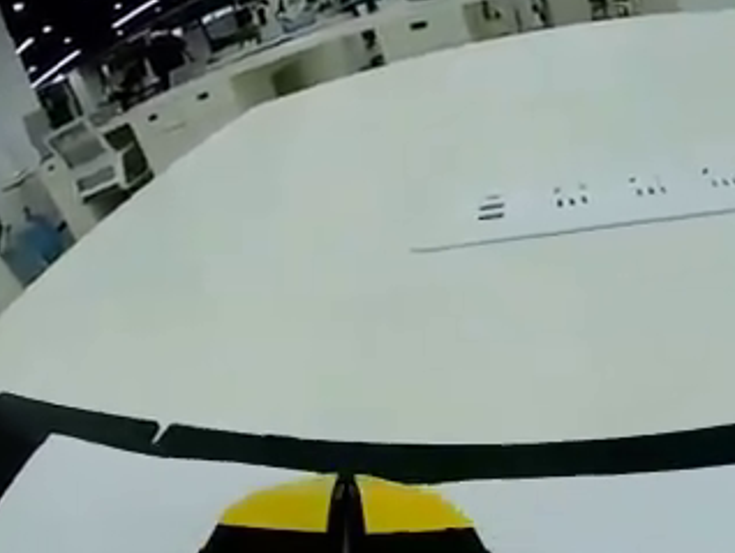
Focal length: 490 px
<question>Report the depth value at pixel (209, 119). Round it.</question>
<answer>Roughly 225 cm.</answer>
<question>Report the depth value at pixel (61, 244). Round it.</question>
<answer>Roughly 309 cm.</answer>
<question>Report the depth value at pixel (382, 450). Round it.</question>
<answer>Roughly 15 cm.</answer>
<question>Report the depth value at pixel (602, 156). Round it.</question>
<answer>Roughly 26 cm.</answer>
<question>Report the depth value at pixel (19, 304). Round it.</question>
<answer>Roughly 42 cm.</answer>
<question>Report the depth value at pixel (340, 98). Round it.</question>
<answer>Roughly 65 cm.</answer>
